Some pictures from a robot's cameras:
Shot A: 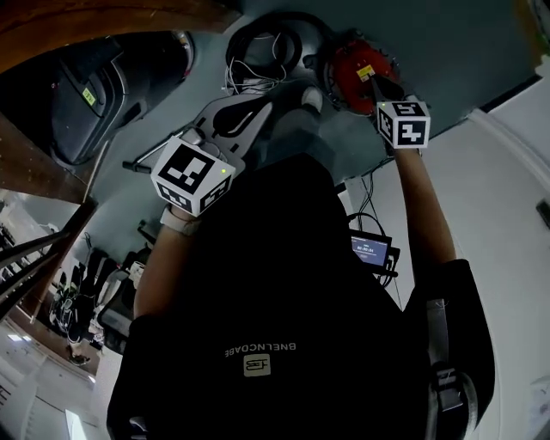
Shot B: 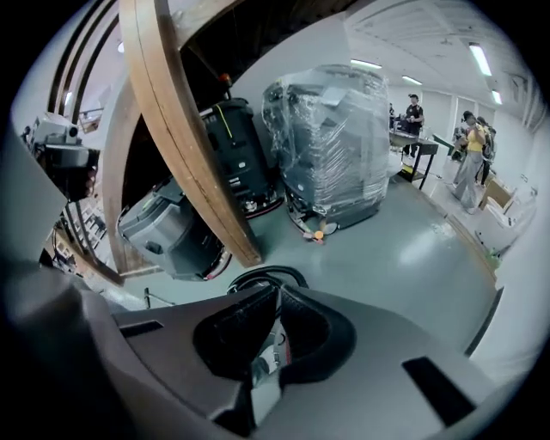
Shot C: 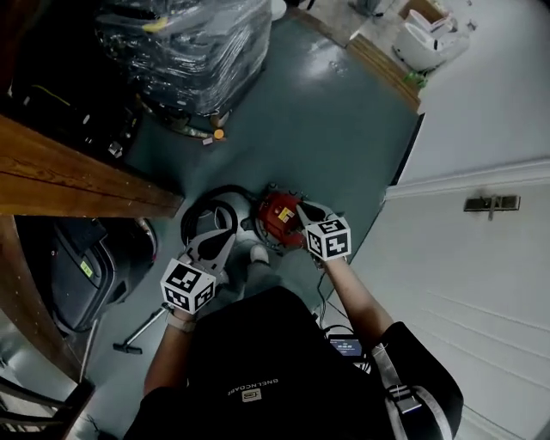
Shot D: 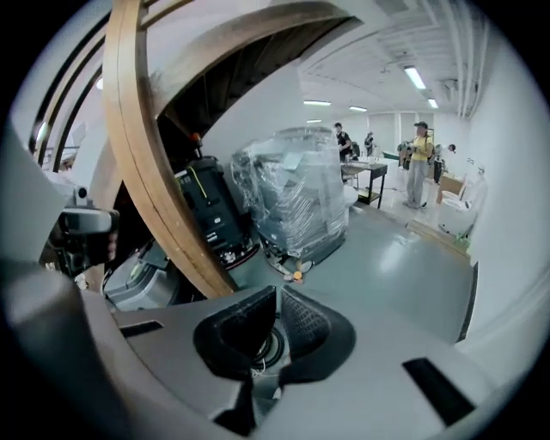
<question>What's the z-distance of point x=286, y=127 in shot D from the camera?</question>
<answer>175.6 cm</answer>
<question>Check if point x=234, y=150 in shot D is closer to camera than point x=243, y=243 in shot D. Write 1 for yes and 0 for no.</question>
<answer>0</answer>
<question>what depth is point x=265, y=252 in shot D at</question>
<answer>127.6 cm</answer>
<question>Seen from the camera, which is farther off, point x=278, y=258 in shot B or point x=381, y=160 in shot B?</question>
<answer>point x=278, y=258 in shot B</answer>
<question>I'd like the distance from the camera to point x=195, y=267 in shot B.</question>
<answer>80.9 cm</answer>
